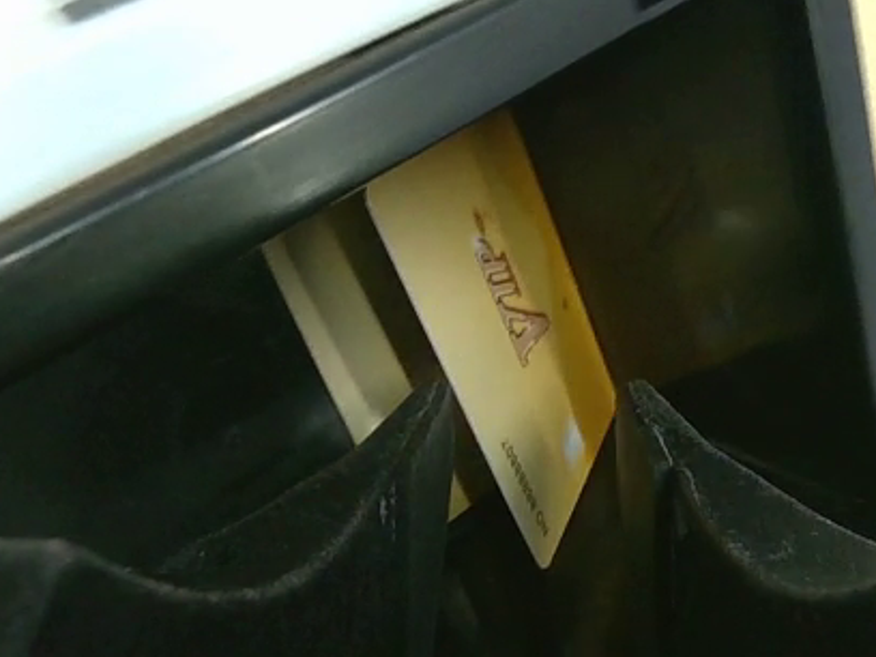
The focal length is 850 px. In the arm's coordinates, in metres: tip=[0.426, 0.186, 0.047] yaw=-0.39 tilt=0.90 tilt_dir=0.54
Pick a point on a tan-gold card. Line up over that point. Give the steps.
Tan-gold card: pixel (462, 215)
Spot straight below the gripper: (491, 379)
Offset right in the picture ~ -0.002 m
Offset up in the picture ~ 0.031 m
Picture right, in the arm's axes = (cos(yaw), sin(yaw)) = (cos(-0.39), sin(-0.39)) = (0.925, -0.380)
Picture up, in the arm's axes = (-sin(yaw), cos(yaw)) = (0.380, 0.925)
Move = offset right * picture right + offset up * picture up = -0.002 * (0.925, -0.380) + 0.031 * (0.380, 0.925) = (0.010, 0.029) m
Goal = tip + move = (0.426, 0.186) + (0.010, 0.029) = (0.436, 0.215) m
Length of the move = sqrt(0.010**2 + 0.029**2) = 0.031 m
Lined up before the move (within 0.02 m)? 0.031 >= 0.02, so no
